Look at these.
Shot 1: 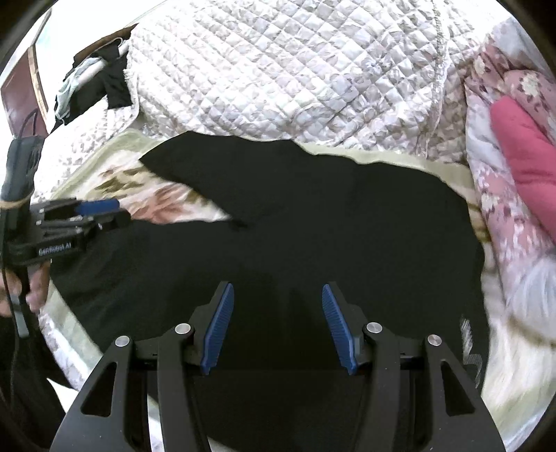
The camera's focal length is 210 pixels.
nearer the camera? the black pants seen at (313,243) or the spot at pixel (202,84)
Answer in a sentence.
The black pants seen at (313,243) are closest.
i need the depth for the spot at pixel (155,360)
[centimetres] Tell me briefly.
Estimated at 6.1 cm.
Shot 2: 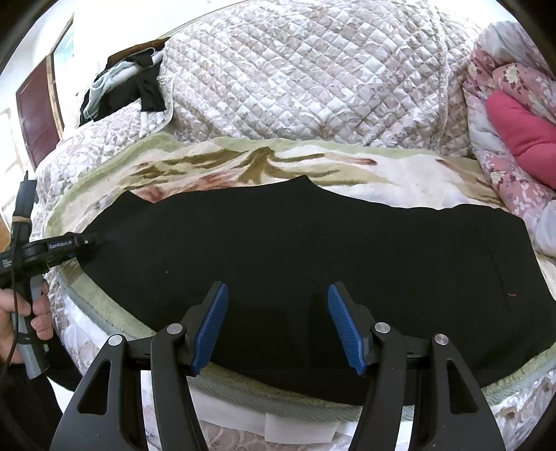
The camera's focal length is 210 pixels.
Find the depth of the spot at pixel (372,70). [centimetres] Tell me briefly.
Around 33.6 cm.
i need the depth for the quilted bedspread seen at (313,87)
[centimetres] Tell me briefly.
42.4 cm, roughly.
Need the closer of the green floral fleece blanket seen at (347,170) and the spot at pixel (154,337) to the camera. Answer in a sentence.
That would be the spot at pixel (154,337).
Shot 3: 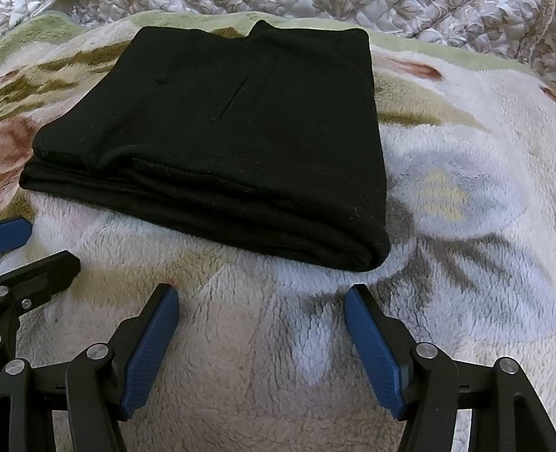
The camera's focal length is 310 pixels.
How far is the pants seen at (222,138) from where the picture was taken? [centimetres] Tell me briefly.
About 13.4 cm from the camera.
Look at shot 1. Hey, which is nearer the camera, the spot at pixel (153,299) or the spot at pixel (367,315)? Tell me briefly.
the spot at pixel (367,315)
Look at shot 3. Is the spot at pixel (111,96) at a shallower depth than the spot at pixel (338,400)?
no
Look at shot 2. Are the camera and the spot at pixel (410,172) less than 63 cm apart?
yes
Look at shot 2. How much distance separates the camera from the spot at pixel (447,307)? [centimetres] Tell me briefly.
11.2 cm or so.
